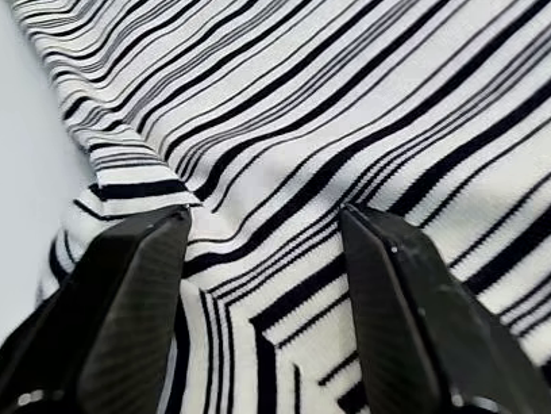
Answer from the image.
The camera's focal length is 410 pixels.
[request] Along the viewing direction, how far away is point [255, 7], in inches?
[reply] 6 inches from the camera.
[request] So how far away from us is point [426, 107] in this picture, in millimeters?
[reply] Depth: 101 millimeters.
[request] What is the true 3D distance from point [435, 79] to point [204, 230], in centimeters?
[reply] approx 7 centimeters
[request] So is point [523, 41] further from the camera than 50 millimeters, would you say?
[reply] yes
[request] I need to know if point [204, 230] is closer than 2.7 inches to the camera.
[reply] no
